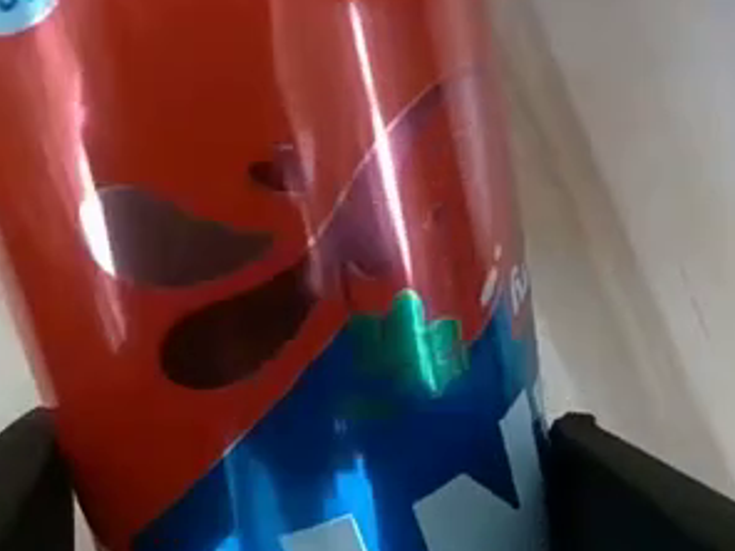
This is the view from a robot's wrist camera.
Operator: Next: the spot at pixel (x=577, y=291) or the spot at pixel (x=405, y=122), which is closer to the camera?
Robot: The spot at pixel (x=405, y=122) is the nearer one.
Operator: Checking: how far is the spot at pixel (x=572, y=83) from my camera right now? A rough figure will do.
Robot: Estimated at 14 cm.
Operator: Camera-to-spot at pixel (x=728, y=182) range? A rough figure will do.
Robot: 14 cm from the camera.
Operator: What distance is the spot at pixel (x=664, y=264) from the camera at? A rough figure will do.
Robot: 15 cm, roughly.
